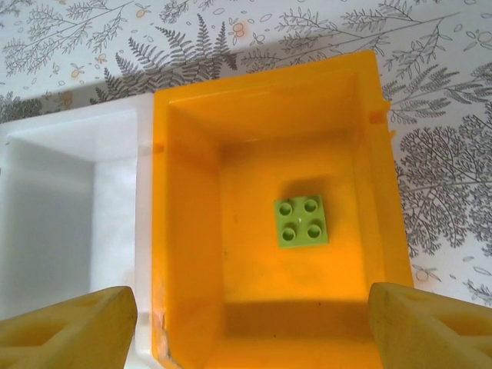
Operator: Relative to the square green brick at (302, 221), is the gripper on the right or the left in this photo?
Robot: left
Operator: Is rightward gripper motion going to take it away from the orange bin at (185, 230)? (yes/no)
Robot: yes
